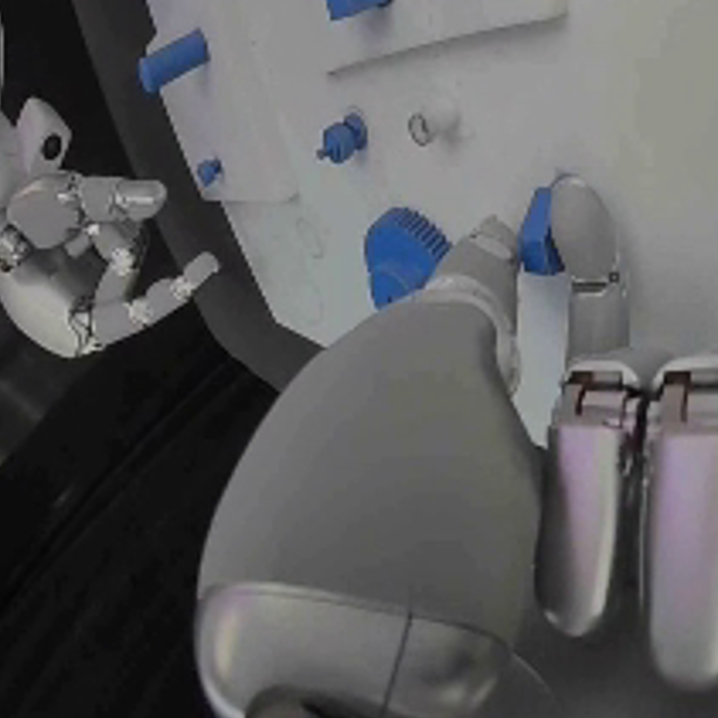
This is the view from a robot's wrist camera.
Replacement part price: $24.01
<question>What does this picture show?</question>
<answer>It shows robotic hands at a pale work surface with several blue parts on it.</answer>
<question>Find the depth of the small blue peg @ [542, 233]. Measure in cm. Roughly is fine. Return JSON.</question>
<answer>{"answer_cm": 12}</answer>
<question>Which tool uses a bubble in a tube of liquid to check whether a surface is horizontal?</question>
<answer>A spirit level</answer>
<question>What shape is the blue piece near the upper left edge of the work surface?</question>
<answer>It is shaped like a cylinder.</answer>
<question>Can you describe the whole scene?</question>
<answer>A large grey robotic hand reaches over a pale work surface, with a second robotic hand off to the left. Several blue parts, including a toothed one and some cylindrical pieces, are spread across the surface. The area beyond the surface's edge is dark.</answer>
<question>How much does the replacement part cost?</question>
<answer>The replacement part costs $24.01.</answer>
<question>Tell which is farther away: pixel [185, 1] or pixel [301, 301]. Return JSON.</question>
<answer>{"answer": "pixel [301, 301]"}</answer>
